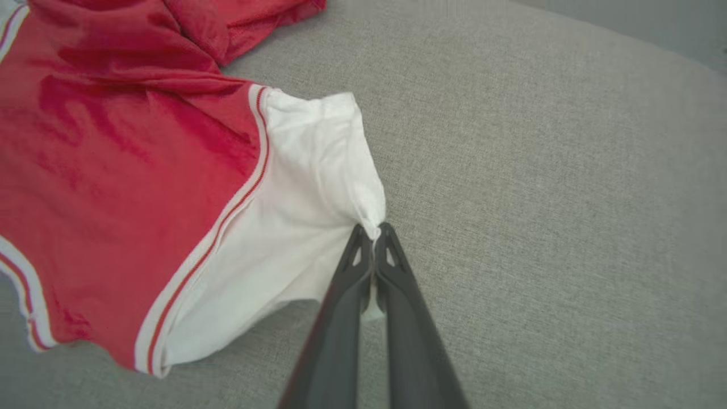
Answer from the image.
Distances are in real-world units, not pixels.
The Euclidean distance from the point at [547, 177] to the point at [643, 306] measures 0.094 meters.
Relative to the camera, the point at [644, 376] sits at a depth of 0.146 meters.
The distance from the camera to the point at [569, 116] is 0.206 meters.
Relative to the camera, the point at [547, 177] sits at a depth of 0.185 meters.
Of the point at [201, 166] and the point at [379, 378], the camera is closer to the point at [379, 378].
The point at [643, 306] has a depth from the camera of 0.159 meters.
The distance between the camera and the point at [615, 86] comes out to 0.224 meters.
